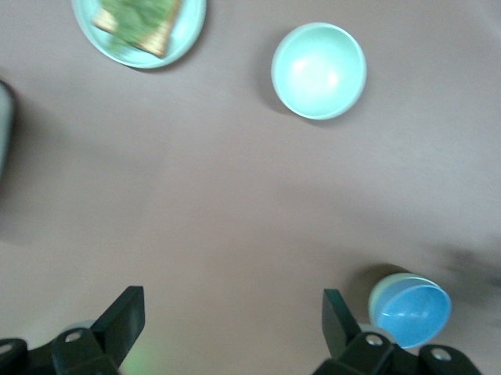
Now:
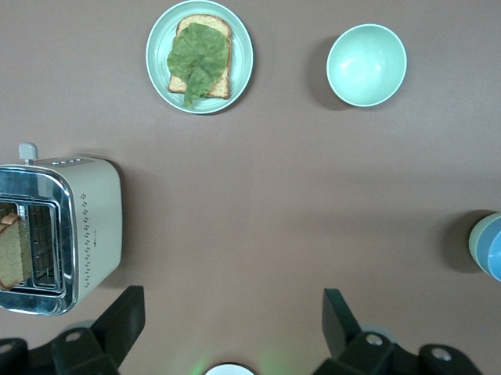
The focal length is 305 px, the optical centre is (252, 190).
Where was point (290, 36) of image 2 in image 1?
[251, 11]
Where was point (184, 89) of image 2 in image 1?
[111, 28]
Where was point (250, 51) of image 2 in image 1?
[201, 12]
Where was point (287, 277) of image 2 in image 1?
[175, 275]
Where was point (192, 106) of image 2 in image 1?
[116, 52]
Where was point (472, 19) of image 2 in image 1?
[444, 64]
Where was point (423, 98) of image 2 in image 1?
[372, 130]
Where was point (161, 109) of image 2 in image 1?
[83, 45]
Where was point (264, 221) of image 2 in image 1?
[166, 207]
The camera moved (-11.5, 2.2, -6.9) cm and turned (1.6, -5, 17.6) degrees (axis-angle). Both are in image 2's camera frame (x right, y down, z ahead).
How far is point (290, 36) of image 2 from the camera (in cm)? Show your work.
Same point in image 1: (251, 11)
Lens distortion: small
Without the rotation = (251, 11) rotated by (-1.6, 5, -17.6) degrees = (225, 27)
Parallax in x = 225 - 290 = -65 px
Pixels from centre = 225 - 252 = -27 px
Depth = (focal length · move right - pixels from centre · move ahead) / parallax = (305 · (-11.5) - (-27) · (-6.9)) / (-65) = (-3507.5 - 186.3) / (-65) = -3693.8 / (-65) = 56.8 cm
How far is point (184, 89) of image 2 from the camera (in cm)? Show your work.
Same point in image 1: (111, 28)
Lens distortion: small
Without the rotation = (111, 28) rotated by (-1.6, 5, -17.6) degrees = (105, 88)
Parallax in x = 105 - 184 = -79 px
Pixels from centre = 105 - 252 = -147 px
Depth = (focal length · move right - pixels from centre · move ahead) / parallax = (305 · (-11.5) - (-147) · (-6.9)) / (-79) = (-3507.5 - 1014.3) / (-79) = -4521.8 / (-79) = 57.2 cm
